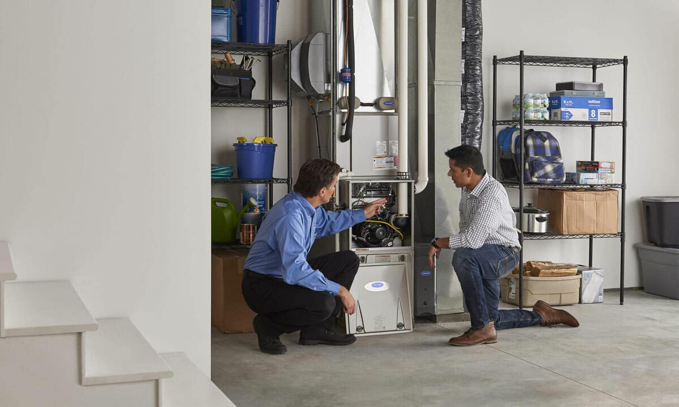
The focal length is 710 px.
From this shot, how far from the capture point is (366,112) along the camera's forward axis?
5312mm

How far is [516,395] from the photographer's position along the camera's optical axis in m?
3.76

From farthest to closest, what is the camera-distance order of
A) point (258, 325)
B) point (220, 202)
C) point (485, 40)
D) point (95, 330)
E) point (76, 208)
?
point (485, 40) > point (220, 202) > point (258, 325) > point (76, 208) > point (95, 330)

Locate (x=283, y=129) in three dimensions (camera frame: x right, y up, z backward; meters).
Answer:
(-0.47, 0.61, -5.90)

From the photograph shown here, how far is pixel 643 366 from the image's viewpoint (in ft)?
14.3

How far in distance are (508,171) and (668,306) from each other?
73.1 inches

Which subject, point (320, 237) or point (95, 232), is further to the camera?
point (320, 237)

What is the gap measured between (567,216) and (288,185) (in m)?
2.45

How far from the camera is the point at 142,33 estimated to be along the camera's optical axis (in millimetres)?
3025

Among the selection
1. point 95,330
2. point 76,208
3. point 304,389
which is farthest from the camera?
point 304,389

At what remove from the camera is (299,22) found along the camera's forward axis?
5879mm

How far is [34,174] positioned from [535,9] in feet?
16.8

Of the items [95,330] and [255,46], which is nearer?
[95,330]

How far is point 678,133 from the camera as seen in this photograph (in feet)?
23.7

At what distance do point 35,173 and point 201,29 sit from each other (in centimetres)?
92

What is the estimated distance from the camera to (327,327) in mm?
4871

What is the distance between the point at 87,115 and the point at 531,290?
4.28m

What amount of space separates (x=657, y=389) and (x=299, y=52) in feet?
10.9

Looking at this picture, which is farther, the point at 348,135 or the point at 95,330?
the point at 348,135

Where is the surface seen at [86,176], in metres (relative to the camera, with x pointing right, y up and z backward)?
(-1.05, 0.11, -2.95)

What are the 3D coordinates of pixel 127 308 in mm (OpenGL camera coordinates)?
(-906, -449, -3053)

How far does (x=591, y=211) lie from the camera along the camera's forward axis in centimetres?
623

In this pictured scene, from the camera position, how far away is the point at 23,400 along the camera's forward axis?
2.40 meters
